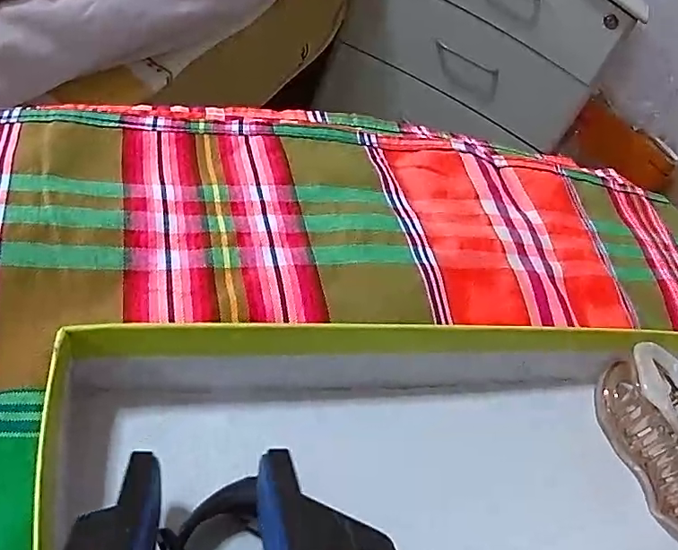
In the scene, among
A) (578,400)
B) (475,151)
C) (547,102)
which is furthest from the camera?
(547,102)

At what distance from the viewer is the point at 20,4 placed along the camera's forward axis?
287mm

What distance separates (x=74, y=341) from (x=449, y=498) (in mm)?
121

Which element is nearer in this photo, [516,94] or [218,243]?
[218,243]

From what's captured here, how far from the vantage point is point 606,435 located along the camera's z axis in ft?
0.677

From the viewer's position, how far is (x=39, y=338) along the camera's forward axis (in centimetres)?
14.2

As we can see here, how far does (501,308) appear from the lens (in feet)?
0.718

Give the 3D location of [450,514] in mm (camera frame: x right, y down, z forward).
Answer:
(38, 73, 159)

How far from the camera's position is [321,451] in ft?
0.511

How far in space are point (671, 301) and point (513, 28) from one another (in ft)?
1.862

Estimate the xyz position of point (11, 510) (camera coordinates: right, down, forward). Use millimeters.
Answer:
(-81, 60, 112)

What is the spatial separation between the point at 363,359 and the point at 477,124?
762 mm

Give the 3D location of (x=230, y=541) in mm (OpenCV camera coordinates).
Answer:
(-26, 70, 131)

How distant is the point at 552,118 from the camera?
794 mm

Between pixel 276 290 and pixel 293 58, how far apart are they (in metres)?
0.625

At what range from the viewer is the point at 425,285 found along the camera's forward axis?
8.18 inches

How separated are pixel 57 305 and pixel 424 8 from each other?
747mm

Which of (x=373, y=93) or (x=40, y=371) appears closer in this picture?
(x=40, y=371)

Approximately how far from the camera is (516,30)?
0.723 meters

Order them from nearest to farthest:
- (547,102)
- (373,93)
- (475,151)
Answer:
(475,151)
(547,102)
(373,93)

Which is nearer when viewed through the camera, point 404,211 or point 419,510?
point 419,510

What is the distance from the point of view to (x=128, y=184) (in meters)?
0.189

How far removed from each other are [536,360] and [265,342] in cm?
10.5
